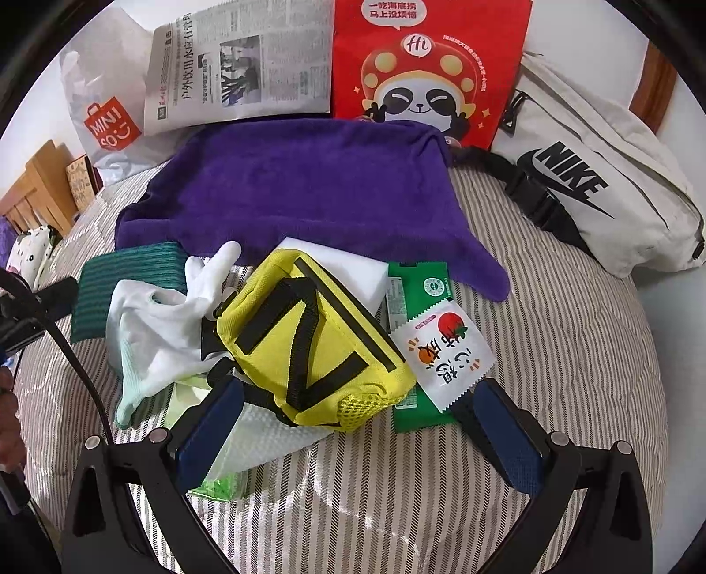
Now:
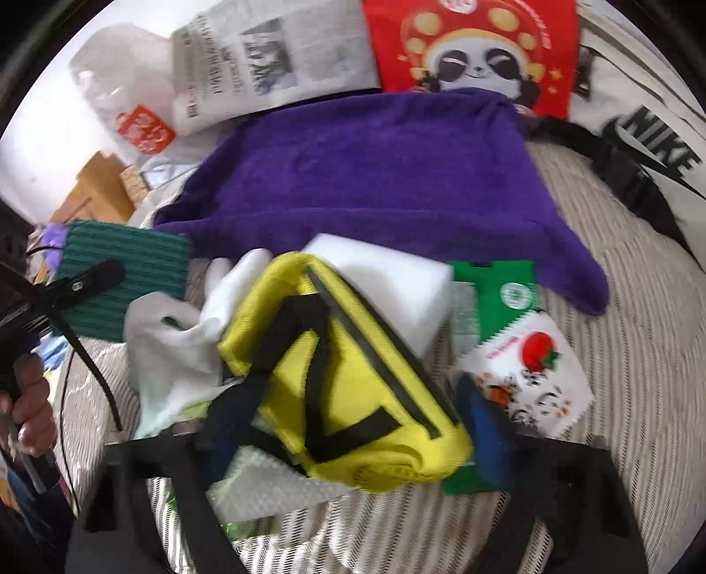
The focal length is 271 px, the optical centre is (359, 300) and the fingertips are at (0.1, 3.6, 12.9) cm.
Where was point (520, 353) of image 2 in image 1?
[439, 326]
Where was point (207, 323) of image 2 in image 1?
[195, 300]
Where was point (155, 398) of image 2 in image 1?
[138, 368]
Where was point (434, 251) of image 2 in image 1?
[373, 253]
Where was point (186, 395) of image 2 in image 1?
[169, 367]
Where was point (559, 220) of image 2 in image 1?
[468, 232]
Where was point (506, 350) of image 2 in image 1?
[429, 324]
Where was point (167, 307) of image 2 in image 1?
[153, 286]
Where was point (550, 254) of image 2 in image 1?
[459, 257]
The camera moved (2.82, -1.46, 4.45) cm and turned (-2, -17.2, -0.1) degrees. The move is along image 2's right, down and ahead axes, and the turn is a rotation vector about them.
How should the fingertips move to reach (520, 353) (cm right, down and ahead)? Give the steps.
In image 1: (439, 326)
Lens distortion: too large to triangulate
Depth by eye ≈ 11.3 cm
Right of the camera ≈ 7.9 cm
Down from the camera ≈ 2.6 cm
From the fingertips = (right, down, depth) - fingertips = (7.9, 2.6, 11.3) - (0.1, 3.6, 12.9) = (7.8, -1.0, -1.6) cm
Between the fingers? no
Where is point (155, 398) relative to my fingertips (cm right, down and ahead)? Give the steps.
In image 1: (138, 368)
Lens distortion: large, but it mostly cancels out here
Without the rotation = (138, 368) rotated by (2, 17.2, 0.1) degrees = (250, 347)
Shift in x = 250 - 155 = 95 px
Pixels from centre = 250 - 359 = -109 px
Depth = (focal length × move right - pixels from centre × move ahead) / shift = (271 × 2.82 - (-109) × 4.45) / 95 = (764.22 - (-485.05)) / 95 = 1249.27 / 95 = 13.2 cm
Right of the camera ≈ -13.3 cm
Down from the camera ≈ 6.4 cm
From the fingertips = (right, down, depth) - fingertips = (-13.3, 6.4, 13.2) - (0.1, 3.6, 12.9) = (-13.4, 2.8, 0.3) cm
Between the fingers? no
